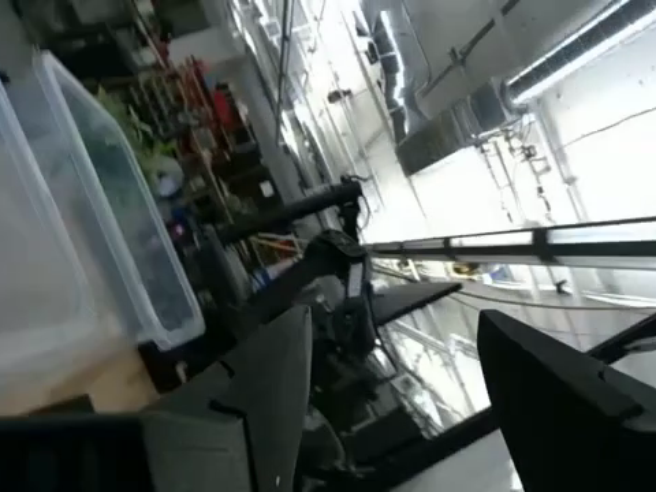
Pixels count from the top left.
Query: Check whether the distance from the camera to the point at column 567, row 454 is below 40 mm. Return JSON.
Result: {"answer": false}
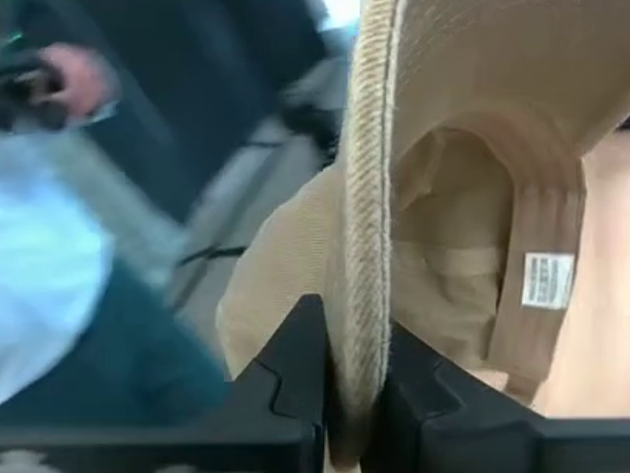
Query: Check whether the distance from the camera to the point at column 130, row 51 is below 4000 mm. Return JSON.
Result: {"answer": true}
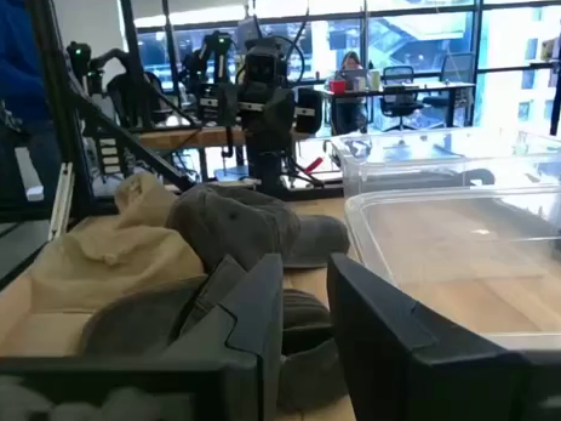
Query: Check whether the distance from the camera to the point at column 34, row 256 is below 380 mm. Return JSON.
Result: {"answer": false}
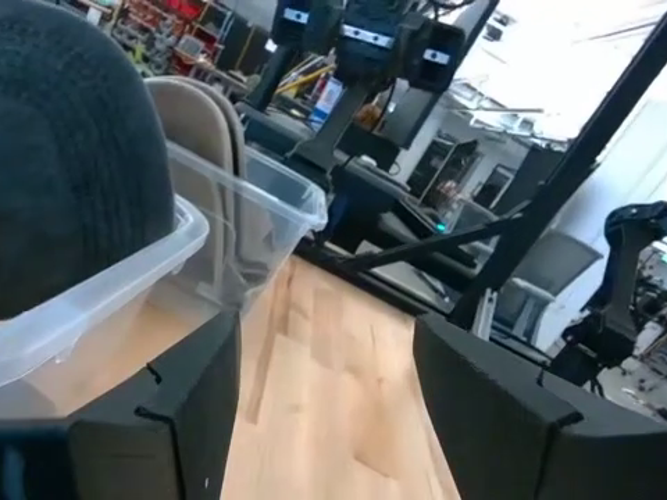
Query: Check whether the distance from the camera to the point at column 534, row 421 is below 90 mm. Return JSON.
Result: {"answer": true}
